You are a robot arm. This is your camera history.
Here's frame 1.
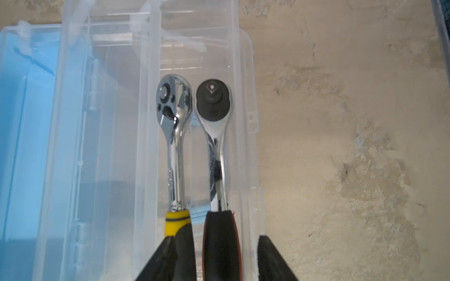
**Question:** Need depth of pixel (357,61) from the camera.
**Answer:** 10.5 inches

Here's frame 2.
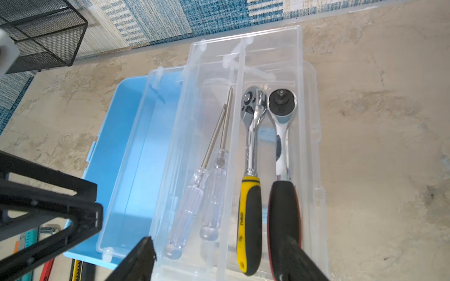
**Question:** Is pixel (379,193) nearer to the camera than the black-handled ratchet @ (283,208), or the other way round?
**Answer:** the black-handled ratchet @ (283,208)

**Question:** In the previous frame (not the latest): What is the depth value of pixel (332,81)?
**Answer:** 10.3 inches

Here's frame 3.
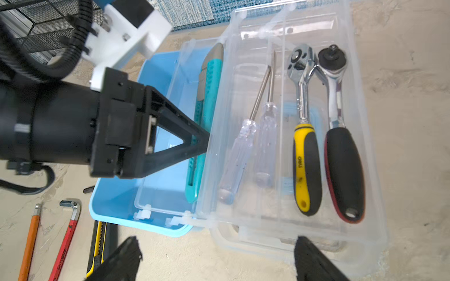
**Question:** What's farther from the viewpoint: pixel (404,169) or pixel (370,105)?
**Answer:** pixel (370,105)

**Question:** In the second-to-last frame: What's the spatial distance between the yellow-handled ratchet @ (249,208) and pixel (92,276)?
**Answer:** 12.1 inches

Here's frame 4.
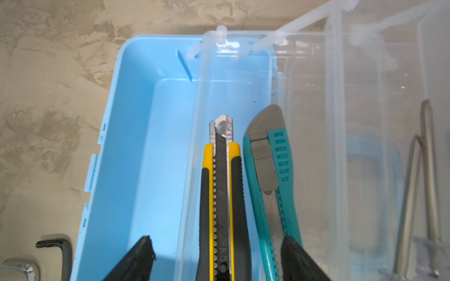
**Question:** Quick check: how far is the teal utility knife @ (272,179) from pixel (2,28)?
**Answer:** 20.1 inches

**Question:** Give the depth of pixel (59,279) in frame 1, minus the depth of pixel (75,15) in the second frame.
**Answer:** -12.6 inches

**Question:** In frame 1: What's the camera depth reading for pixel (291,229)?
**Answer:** 9.1 inches

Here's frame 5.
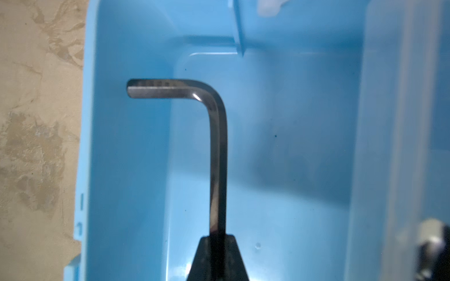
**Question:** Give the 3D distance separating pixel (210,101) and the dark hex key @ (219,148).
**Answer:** 0.8 inches

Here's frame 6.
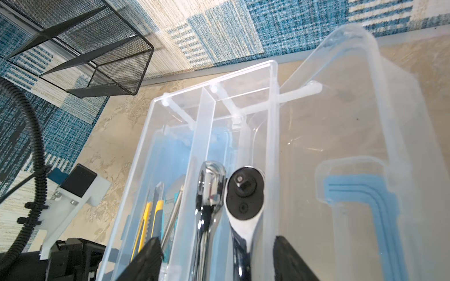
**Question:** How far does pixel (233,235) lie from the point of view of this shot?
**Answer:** 4.8 inches

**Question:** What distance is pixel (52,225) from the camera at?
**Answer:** 7.8 inches

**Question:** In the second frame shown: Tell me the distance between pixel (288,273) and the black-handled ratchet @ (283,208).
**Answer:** 2.5 inches

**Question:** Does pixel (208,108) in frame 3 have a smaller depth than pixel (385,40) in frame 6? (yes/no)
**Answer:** yes

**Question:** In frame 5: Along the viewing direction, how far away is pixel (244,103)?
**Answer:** 5.4 inches

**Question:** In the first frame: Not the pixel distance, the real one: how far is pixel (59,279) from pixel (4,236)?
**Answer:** 8.0 inches

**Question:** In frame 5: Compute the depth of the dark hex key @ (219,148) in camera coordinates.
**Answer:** 3.4 inches

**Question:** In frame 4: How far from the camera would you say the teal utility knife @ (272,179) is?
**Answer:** 5.4 inches

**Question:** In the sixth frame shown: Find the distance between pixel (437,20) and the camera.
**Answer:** 10.4 inches

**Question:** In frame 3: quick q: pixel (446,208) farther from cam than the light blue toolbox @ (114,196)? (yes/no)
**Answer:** no

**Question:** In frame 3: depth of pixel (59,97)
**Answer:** 4.8 inches

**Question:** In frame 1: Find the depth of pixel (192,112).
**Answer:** 5.3 inches

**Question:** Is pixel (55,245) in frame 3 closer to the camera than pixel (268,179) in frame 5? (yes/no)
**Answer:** no

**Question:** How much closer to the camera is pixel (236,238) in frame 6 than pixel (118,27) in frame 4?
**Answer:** 7.0 inches

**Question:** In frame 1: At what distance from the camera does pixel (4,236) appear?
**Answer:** 8.9 inches

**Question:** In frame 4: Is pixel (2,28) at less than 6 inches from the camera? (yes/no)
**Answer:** no

